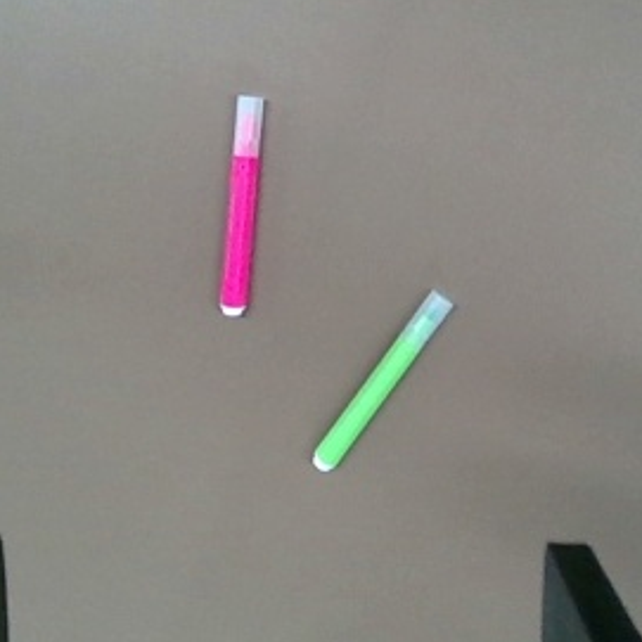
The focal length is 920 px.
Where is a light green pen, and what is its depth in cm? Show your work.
Location: (437, 309)
Edges: (318, 468), (444, 296)
Size in the image = sqrt((444 - 318)**2 + (468 - 296)**2) = 213 px
Actual size ~ 13.3 cm
Distance = focal length * actual size / size in the image = 920 * 13.3 / 213 = 57.4 cm
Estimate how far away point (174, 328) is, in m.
0.570
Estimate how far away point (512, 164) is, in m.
0.539
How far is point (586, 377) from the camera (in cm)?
55.3
